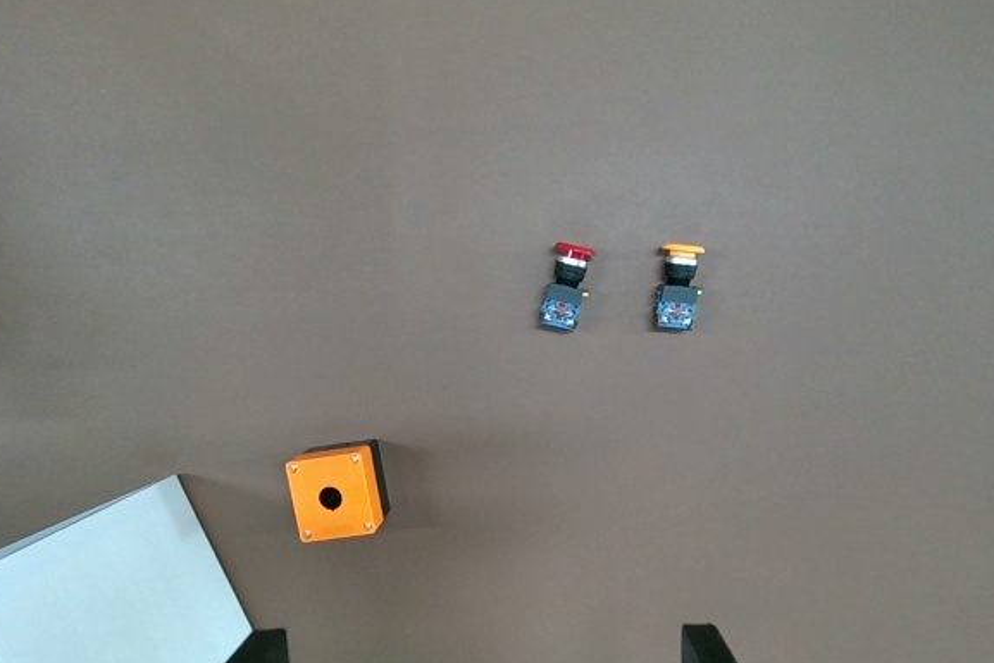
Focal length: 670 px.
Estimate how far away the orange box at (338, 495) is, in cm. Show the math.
Physical size ~ 8.4 cm
Opposite edges: (330, 447), (345, 537)
Size in the image = sqrt((345 - 330)**2 + (537 - 447)**2) = 91 px
Depth = focal length * physical size / size in the image = 670 * 8.4 / 91 = 61.8 cm
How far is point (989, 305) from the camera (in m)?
0.63
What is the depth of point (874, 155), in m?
0.61
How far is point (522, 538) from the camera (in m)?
0.67
